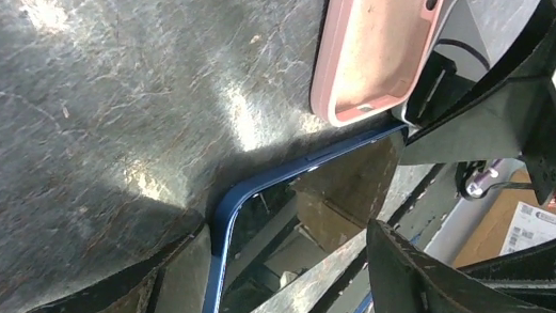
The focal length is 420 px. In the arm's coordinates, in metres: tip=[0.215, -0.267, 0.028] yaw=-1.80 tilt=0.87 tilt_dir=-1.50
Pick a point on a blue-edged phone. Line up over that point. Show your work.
Blue-edged phone: pixel (265, 250)
Where the gripper would land: (255, 208)
Offset right in the image ≈ 0.004 m
Offset up in the image ≈ -0.027 m
Image right, in the arm's axes = (cos(yaw), sin(yaw)) = (cos(-1.80), sin(-1.80)) = (-0.227, -0.974)
Image up, in the arm's axes = (-sin(yaw), cos(yaw)) = (0.974, -0.227)
Move = offset right × image right + offset up × image up = 0.004 × (-0.227, -0.974) + (-0.027) × (0.974, -0.227) = (-0.027, 0.002) m
Target = tip + move = (0.215, -0.267) + (-0.027, 0.002) = (0.188, -0.265) m
Distance to move = √((-0.027)² + 0.002²) = 0.027 m
Lined up already (within 0.02 m)? 0.027 ≥ 0.02, so no
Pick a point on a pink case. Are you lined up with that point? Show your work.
Pink case: pixel (378, 29)
Where the gripper would land: (255, 208)
Offset right in the image ≈ 0.079 m
Offset up in the image ≈ 0.047 m
Image right, in the arm's axes = (cos(yaw), sin(yaw)) = (cos(-1.80), sin(-1.80)) = (-0.227, -0.974)
Image up, in the arm's axes = (-sin(yaw), cos(yaw)) = (0.974, -0.227)
Move = offset right × image right + offset up × image up = 0.079 × (-0.227, -0.974) + 0.047 × (0.974, -0.227) = (0.028, -0.088) m
Target = tip + move = (0.215, -0.267) + (0.028, -0.088) = (0.243, -0.355) m
Distance to move = √(0.028² + (-0.088)²) = 0.092 m
Lined up (within 0.02 m)? 0.092 ≥ 0.02, so no
